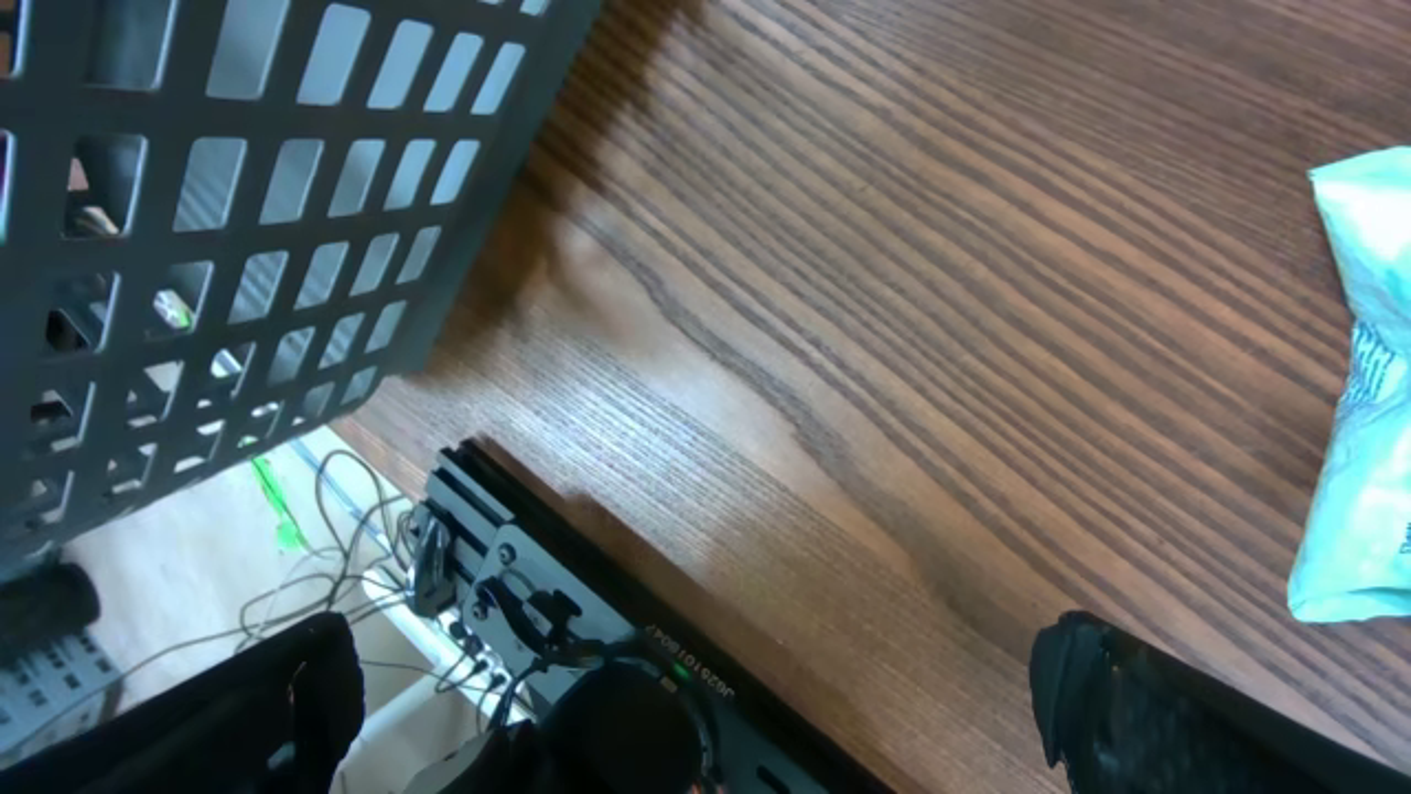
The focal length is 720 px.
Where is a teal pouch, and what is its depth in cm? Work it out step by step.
Location: (1365, 378)
Endpoints: (1349, 159), (1349, 620)
Size in pixels = 620 - 159 = 461 px
Actual size ~ 11.6 cm
Depth = focal length * actual size / size in pixels = 720 * 11.6 / 461 = 18.1 cm
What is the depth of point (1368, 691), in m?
0.212
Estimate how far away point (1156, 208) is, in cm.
20.7
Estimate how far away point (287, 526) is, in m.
1.911
